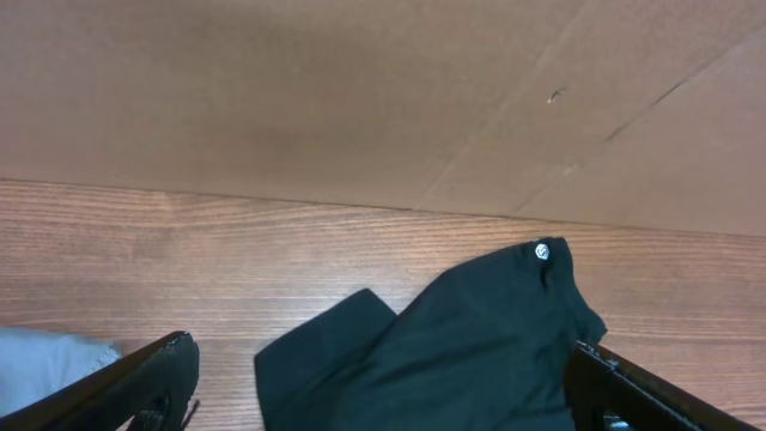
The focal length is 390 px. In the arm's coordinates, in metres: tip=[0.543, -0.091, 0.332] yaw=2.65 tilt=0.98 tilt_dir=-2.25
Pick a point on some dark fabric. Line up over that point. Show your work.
Dark fabric: pixel (453, 365)
Spot straight below the gripper: (292, 407)
Offset right in the picture ≈ 0.173 m
Offset up in the picture ≈ 0.046 m
Picture right, in the arm's axes = (cos(yaw), sin(yaw)) = (cos(2.65), sin(2.65)) = (-0.882, 0.472)
Picture up, in the arm's axes = (-sin(yaw), cos(yaw)) = (-0.472, -0.882)
Move = offset right × picture right + offset up × picture up = 0.173 × (-0.882, 0.472) + 0.046 × (-0.472, -0.882) = (-0.174, 0.041) m
Goal = tip + move = (0.543, -0.091) + (-0.174, 0.041) = (0.369, -0.050) m
Length of the move = √((-0.174)² + 0.041²) = 0.179 m
Lined up before moving (within 0.02 m)? 0.179 ≥ 0.02, so no
